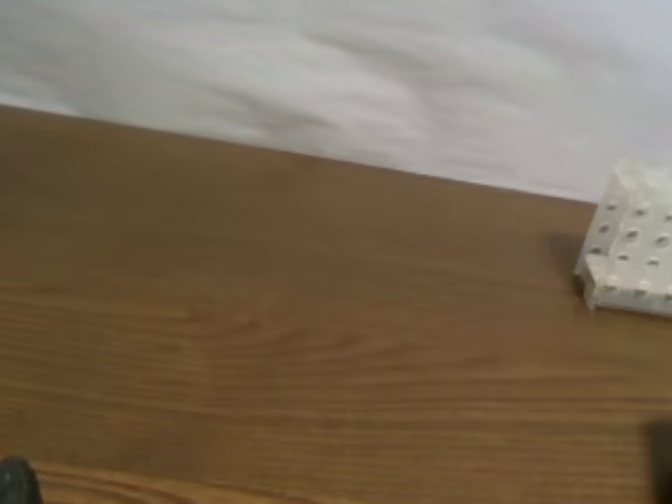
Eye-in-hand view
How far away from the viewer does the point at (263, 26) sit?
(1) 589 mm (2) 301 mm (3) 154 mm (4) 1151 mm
1
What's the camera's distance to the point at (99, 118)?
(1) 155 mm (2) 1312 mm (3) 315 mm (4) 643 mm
4
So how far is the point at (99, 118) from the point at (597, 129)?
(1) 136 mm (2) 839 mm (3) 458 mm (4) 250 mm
3
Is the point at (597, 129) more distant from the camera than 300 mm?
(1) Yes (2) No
1
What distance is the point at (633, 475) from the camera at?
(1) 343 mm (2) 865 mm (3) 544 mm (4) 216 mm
1
